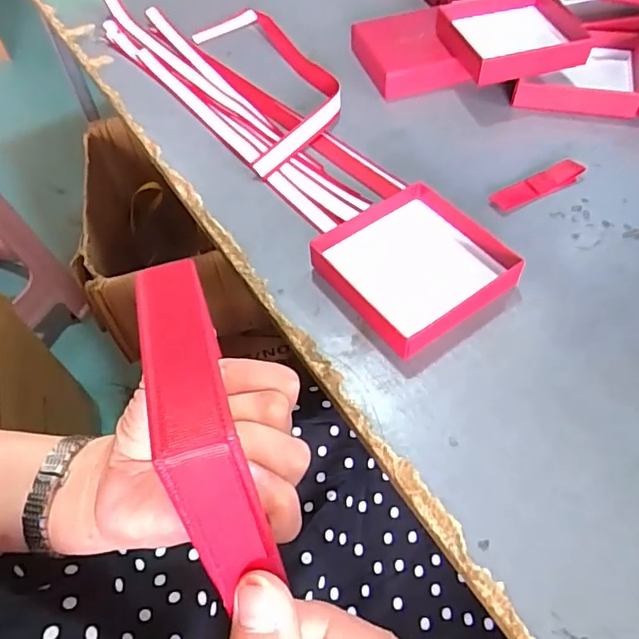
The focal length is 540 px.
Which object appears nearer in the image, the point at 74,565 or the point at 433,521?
the point at 433,521

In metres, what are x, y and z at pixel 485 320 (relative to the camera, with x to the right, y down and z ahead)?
(0.097, 0.001, 0.313)

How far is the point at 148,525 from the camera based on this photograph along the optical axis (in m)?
0.227

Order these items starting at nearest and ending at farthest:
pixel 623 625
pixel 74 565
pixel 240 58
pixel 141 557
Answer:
pixel 623 625 < pixel 74 565 < pixel 141 557 < pixel 240 58

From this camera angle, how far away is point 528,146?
0.398 metres

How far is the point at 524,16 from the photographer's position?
0.477 m

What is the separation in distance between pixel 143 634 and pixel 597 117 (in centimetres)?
47.4

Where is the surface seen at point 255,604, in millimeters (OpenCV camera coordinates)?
(-18, 80, 150)

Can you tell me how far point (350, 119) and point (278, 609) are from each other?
15.09 inches

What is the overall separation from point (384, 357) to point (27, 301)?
40.83 inches

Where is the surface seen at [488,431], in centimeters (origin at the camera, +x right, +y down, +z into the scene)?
(8.7, 5.7, 27.5)

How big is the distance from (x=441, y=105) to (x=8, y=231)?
903mm

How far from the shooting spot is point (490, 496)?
253 millimetres

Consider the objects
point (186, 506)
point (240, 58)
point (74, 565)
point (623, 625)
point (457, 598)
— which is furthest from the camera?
point (240, 58)

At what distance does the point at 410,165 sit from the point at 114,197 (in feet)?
2.428

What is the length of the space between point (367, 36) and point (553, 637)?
0.463 meters

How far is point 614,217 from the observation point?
13.98 inches

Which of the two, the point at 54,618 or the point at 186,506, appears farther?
the point at 54,618

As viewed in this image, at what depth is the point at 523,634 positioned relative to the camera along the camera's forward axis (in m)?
0.221

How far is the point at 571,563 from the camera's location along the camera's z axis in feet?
0.772

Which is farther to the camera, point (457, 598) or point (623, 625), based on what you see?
point (457, 598)

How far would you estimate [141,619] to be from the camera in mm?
305

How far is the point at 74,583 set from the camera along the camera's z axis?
29.2cm
